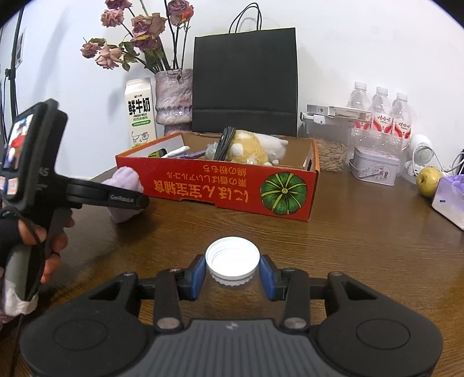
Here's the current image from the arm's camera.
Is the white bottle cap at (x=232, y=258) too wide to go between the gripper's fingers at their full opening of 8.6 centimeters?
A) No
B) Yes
A
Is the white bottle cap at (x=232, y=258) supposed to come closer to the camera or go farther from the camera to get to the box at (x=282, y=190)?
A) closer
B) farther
B
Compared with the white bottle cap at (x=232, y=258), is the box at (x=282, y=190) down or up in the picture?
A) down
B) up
B
